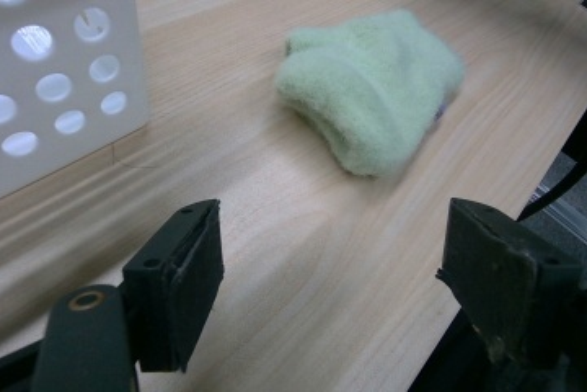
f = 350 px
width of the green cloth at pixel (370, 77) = 7.4 cm.
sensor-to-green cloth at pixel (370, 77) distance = 15.9 cm.
